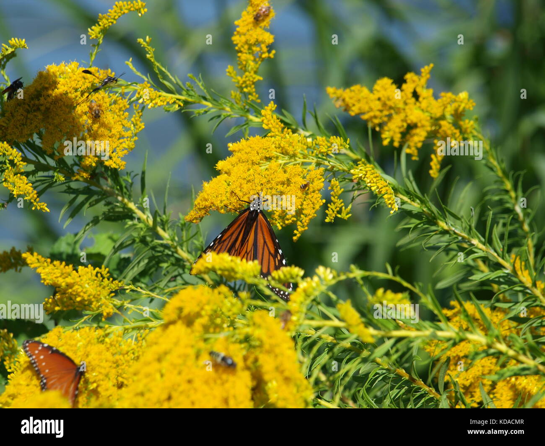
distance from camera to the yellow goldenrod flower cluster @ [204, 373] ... 0.241 m
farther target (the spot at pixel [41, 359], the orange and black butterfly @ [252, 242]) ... The orange and black butterfly @ [252, 242]
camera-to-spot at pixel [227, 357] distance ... 0.244 m
